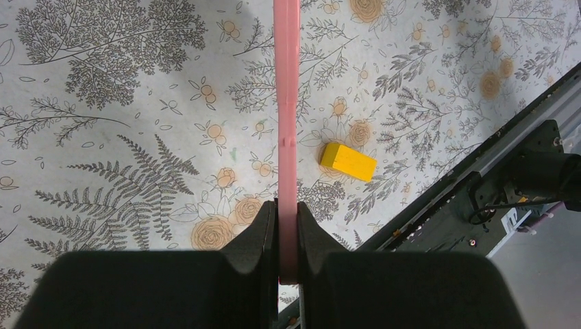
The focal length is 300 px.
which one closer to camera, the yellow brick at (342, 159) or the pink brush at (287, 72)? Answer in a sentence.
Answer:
The closer one is the pink brush.
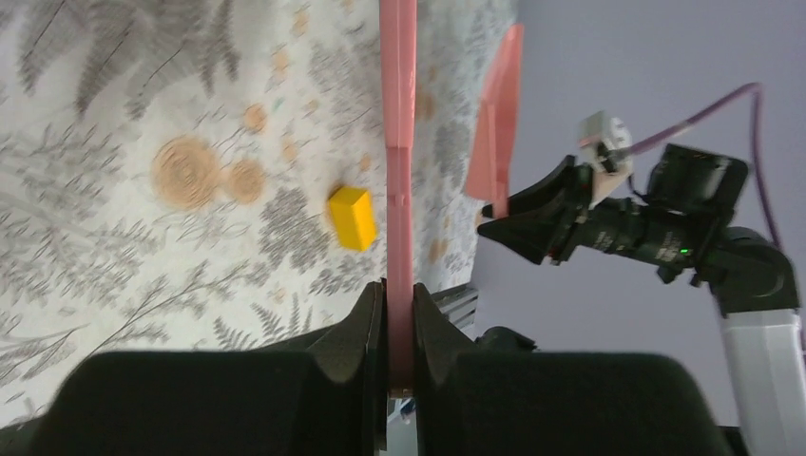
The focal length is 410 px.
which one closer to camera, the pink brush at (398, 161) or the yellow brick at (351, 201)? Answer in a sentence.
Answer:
The closer one is the pink brush.
